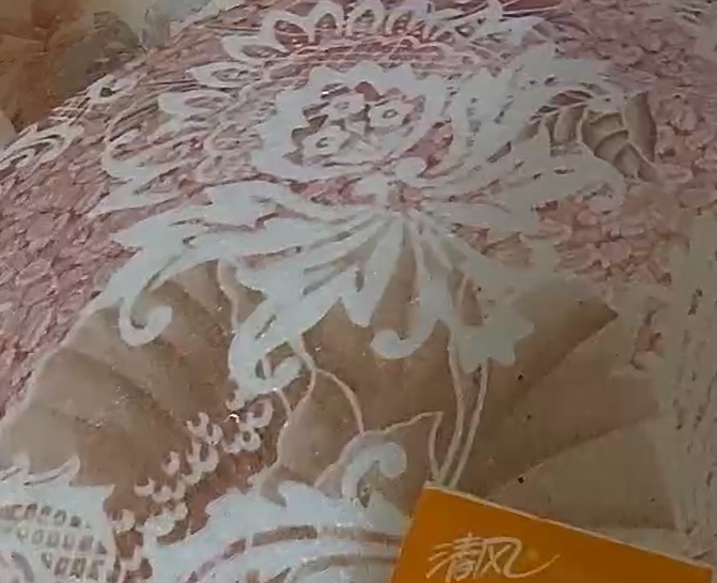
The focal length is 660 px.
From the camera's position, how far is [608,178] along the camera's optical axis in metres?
0.182

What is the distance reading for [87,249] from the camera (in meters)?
0.200

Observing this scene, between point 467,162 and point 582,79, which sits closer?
point 467,162

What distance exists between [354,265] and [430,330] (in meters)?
0.030

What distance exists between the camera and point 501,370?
0.146 meters

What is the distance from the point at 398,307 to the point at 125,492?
0.079 meters

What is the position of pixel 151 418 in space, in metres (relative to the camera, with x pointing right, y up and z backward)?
(-0.051, -0.028, -0.155)

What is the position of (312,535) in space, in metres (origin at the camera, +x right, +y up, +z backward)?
(-0.010, -0.049, -0.129)

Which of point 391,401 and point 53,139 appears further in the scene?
point 53,139

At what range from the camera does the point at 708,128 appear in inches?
7.64

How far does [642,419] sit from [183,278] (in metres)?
0.126

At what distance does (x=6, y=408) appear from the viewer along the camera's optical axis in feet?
0.548

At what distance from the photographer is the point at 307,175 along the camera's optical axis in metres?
0.201

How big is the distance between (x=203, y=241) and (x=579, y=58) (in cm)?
14.7

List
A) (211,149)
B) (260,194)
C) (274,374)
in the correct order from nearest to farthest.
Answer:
1. (274,374)
2. (260,194)
3. (211,149)

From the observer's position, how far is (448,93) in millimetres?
220

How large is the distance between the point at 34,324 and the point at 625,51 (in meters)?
0.222

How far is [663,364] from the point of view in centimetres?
14.0

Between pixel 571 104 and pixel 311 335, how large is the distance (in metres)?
0.118

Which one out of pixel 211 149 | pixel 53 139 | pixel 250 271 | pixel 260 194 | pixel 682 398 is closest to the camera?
pixel 682 398

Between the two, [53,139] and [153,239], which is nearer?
[153,239]

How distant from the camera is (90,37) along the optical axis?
0.459 meters

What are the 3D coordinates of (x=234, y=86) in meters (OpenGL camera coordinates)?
(-0.050, 0.081, -0.246)
